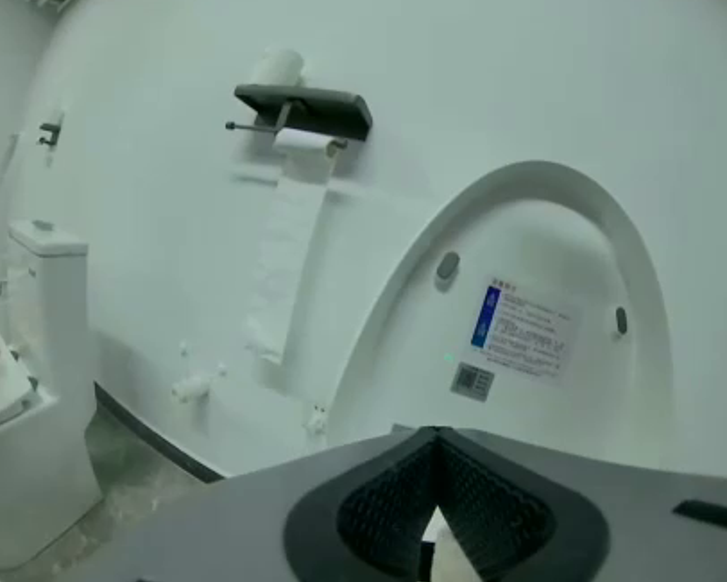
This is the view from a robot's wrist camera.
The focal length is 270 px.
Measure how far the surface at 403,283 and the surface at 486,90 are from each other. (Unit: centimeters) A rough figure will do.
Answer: 45 centimeters.
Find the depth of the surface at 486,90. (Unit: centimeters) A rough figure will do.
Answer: 43 centimeters.
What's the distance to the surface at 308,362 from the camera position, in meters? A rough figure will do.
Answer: 0.59 meters.
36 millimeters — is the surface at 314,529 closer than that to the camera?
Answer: No.
